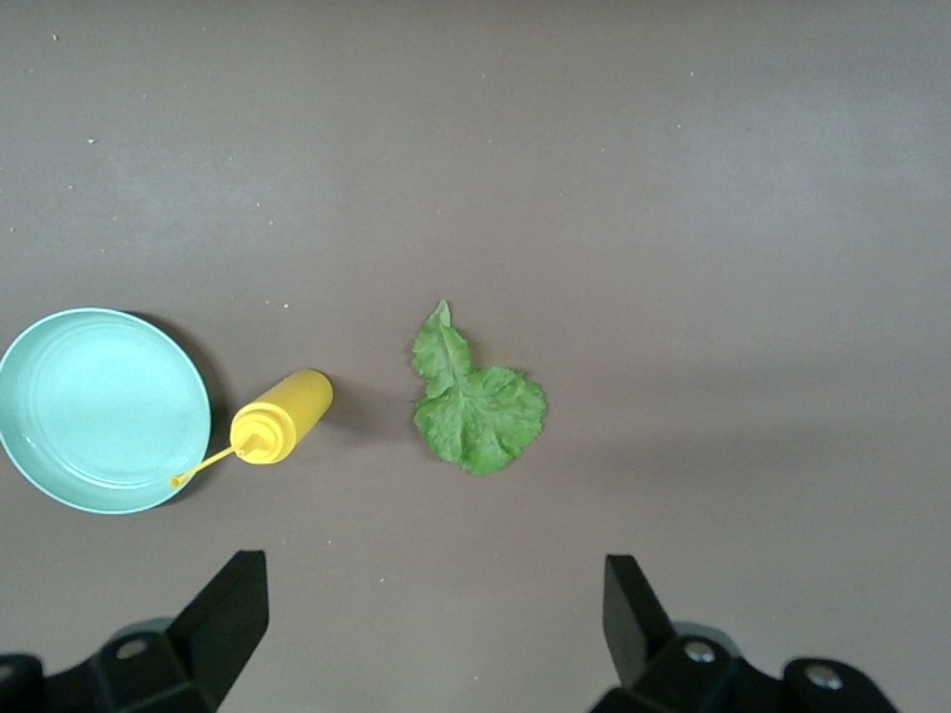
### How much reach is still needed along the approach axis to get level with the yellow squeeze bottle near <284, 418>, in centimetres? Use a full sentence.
In the gripper's forward direction, the gap from the tips to the yellow squeeze bottle near <284, 418> measures 26.1cm.

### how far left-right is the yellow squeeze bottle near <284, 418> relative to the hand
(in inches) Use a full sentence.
The left/right displacement of the yellow squeeze bottle near <284, 418> relative to the tool tip is 5.1in to the left.

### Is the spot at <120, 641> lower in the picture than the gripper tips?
Yes.

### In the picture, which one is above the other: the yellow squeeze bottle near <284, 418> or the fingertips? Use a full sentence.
The yellow squeeze bottle near <284, 418> appears above the fingertips in the picture.

